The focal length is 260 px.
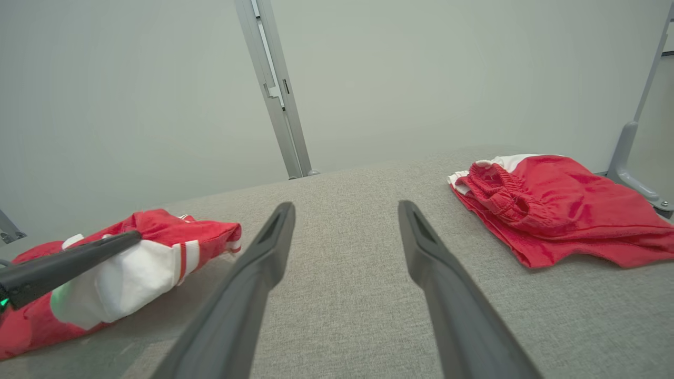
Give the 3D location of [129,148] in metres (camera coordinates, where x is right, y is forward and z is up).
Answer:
(-0.528, 0.650, 0.102)

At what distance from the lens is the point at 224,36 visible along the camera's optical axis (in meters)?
0.562

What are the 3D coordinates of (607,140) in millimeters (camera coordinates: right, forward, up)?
(744, 676, 131)

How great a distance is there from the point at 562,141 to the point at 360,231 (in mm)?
717

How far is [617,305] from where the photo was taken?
0.587 feet

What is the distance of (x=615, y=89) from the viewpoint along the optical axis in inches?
23.82

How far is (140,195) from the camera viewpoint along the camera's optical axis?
2.319ft

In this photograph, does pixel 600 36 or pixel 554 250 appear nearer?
pixel 554 250

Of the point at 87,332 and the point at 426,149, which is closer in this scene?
the point at 87,332

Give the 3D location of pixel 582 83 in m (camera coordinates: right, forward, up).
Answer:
(0.598, 0.601, 0.254)

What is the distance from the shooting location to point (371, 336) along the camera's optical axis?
0.190 meters

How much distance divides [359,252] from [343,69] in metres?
0.476

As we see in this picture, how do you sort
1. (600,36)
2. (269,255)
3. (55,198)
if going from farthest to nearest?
(55,198) > (600,36) > (269,255)

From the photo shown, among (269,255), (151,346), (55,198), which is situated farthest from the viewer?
(55,198)

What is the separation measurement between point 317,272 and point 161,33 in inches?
24.90

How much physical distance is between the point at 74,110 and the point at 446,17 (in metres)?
0.895

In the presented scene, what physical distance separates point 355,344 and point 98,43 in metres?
0.783

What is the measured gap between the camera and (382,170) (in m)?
0.419

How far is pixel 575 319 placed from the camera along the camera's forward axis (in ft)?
0.580

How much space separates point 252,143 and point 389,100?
356 mm

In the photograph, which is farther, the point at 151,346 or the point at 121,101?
the point at 121,101

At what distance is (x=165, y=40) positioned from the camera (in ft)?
1.822

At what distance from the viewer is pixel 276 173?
689 millimetres
